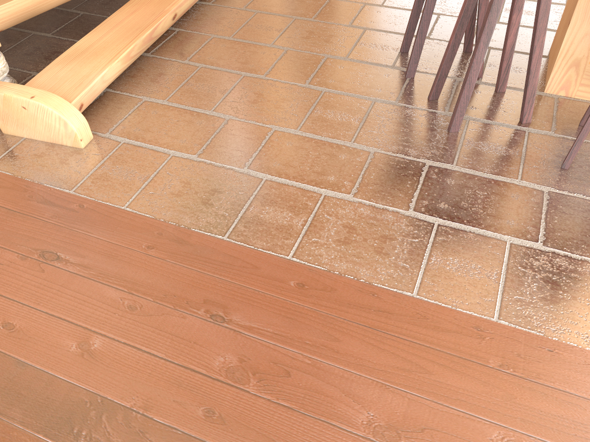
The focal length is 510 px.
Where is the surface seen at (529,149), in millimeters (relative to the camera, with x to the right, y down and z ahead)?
(1166, -357, 2543)

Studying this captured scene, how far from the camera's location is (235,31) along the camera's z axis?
3.51 m

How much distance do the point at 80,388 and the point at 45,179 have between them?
1187 millimetres

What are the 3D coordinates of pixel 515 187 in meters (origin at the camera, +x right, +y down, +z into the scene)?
(1.01, -0.15, 2.35)

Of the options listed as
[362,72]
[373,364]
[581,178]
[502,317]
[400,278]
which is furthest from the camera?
[362,72]

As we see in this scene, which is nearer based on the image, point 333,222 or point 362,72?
point 333,222

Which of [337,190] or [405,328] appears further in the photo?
[337,190]

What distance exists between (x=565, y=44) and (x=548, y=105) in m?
0.32

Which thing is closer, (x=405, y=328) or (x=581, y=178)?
(x=405, y=328)

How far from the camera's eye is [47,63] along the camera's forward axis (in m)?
3.27

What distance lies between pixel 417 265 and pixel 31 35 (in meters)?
3.13

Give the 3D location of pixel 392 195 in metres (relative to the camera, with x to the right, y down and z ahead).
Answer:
(0.45, -0.11, 2.34)

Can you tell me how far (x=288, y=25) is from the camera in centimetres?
355

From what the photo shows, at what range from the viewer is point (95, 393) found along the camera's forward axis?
1.71m

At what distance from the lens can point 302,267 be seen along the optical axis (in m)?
2.06

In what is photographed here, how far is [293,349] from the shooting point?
181cm

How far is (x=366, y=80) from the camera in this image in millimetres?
3025

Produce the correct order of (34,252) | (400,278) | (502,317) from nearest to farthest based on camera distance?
1. (502,317)
2. (400,278)
3. (34,252)

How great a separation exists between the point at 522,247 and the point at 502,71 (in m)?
1.17

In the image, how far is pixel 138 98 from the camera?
117 inches

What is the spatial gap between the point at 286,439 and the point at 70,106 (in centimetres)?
193

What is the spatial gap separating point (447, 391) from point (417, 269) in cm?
51

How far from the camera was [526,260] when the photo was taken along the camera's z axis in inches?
80.9
